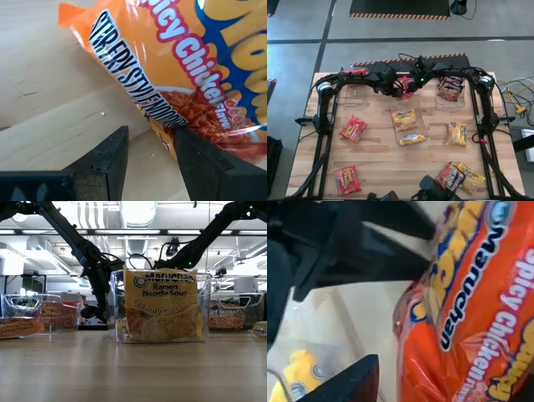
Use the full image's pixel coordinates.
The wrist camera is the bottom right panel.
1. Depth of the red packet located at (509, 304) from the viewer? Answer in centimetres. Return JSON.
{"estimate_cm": 7.7}
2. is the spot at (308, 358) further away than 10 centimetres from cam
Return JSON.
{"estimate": true}
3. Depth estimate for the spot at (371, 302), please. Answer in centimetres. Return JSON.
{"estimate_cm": 22.8}
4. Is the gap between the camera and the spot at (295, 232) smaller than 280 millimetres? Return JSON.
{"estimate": true}
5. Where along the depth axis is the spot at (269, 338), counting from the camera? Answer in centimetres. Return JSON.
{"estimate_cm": 11.0}
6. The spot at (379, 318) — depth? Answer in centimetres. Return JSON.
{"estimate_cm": 22.0}
